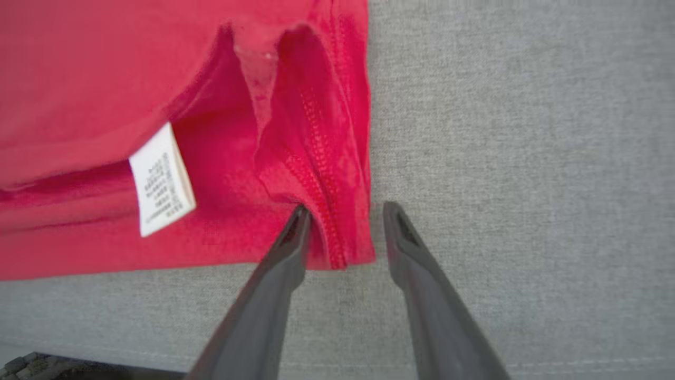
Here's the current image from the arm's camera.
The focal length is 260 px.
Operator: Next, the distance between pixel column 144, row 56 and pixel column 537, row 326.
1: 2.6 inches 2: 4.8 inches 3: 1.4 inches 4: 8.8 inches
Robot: 4
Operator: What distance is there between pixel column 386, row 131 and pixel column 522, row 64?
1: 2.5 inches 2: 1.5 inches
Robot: 1
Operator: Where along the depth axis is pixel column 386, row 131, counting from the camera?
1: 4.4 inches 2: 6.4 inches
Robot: 1
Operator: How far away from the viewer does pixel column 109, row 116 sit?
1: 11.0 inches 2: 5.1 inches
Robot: 2
